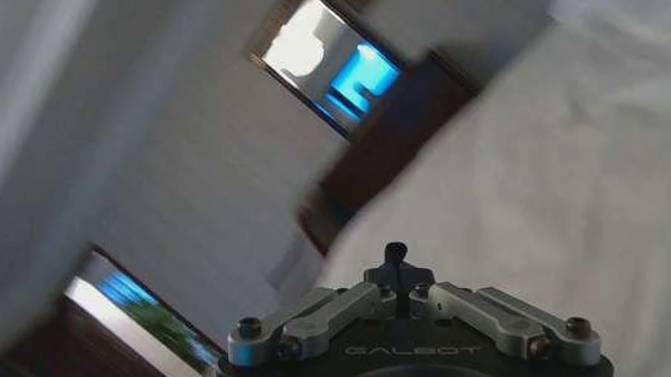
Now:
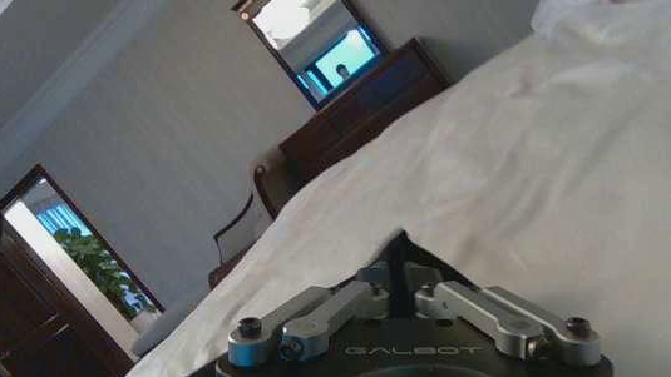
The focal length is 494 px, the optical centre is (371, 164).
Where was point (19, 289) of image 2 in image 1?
[96, 365]
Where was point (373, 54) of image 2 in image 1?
[392, 73]
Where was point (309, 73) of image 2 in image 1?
[331, 103]
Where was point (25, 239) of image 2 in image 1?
[93, 315]
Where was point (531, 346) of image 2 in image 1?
moved
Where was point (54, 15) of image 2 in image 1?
[79, 99]
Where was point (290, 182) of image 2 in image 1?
[334, 218]
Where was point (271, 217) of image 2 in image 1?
[322, 254]
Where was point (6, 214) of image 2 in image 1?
[71, 294]
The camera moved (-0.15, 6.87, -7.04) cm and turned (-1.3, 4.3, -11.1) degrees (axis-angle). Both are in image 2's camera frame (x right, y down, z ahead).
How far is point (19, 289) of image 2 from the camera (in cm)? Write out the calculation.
Same point in image 1: (96, 365)
Lens distortion: small
Corrected for the turn = (96, 365) rotated by (1.3, -4.3, 11.1) degrees = (13, 299)
Parallax in y = 299 − 289 = 10 px
Pixels from centre = 299 − 164 = 135 px
Depth = (focal length × move down − pixels from centre × move ahead) / parallax = (494 × 6.87 − 135 × (-7.04)) / 10 = (3393.78 − (-950.4)) / 10 = 4344.18 / 10 = 434.4 cm
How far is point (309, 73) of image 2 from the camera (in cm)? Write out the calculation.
Same point in image 1: (331, 103)
Lens distortion: small
Corrected for the turn = (331, 103) rotated by (1.3, -4.3, 11.1) degrees = (307, 81)
Parallax in y = 81 − 73 = 8 px, too small to triangulate
Depth ≈ 361.7 cm
